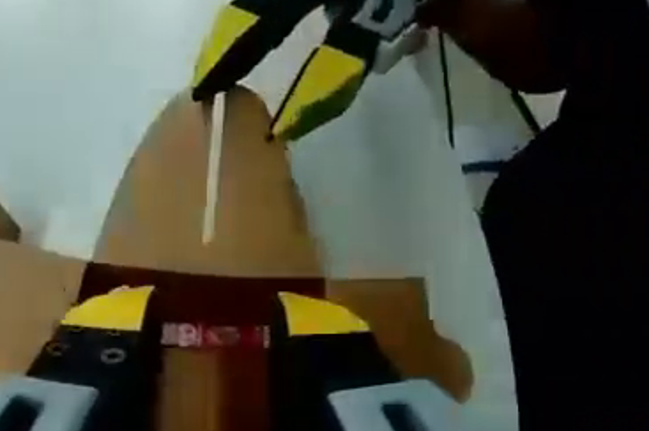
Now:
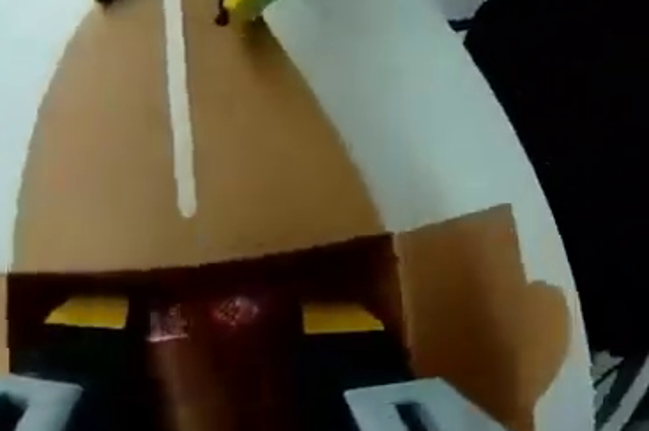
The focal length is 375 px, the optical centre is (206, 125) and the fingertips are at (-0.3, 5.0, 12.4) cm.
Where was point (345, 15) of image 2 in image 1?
[373, 148]
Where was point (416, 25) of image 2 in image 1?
[430, 166]
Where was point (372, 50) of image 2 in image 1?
[385, 180]
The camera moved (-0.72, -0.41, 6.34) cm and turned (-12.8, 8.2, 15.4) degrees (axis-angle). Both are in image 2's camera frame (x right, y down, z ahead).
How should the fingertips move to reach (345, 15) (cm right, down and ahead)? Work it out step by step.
Match in image 1: (373, 148)
Lens distortion: large, but it mostly cancels out here
Corrected for the turn = (373, 148) rotated by (12.8, -8.2, -15.4) degrees = (305, 28)
Parallax in x = 305 − 345 = -40 px
Pixels from centre = 305 − 206 = 99 px
Depth = (focal length × move right − pixels from centre × move ahead) / parallax = (375 × (-0.72) − 99 × 6.34) / (-40) = (-270 − 627.66) / (-40) = -897.66 / (-40) = 22.4 cm
Right of the camera ≈ 9.0 cm
Down from the camera ≈ -7.2 cm
From the fingertips = (right, down, depth) − fingertips = (9.0, -7.2, 22.4) − (-0.3, 5.0, 12.4) = (9.3, -12.2, 10.0) cm
Between the fingers? no
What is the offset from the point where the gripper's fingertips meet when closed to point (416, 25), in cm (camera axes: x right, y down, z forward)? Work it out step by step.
Match in image 1: (430, 166)
Lens distortion: large, but it mostly cancels out here
Corrected for the turn = (430, 166) rotated by (12.8, -8.2, -15.4) degrees = (358, 32)
Parallax in x = 358 − 416 = -58 px
Pixels from centre = 358 − 206 = 152 px
Depth = (focal length × move right − pixels from centre × move ahead) / parallax = (375 × (-0.72) − 152 × 6.34) / (-58) = (-270 − 963.68) / (-58) = -1233.68 / (-58) = 21.3 cm
Right of the camera ≈ 13.9 cm
Down from the camera ≈ -6.6 cm
From the fingertips = (right, down, depth) − fingertips = (13.9, -6.6, 21.3) − (-0.3, 5.0, 12.4) = (14.2, -11.6, 8.9) cm
Between the fingers? no
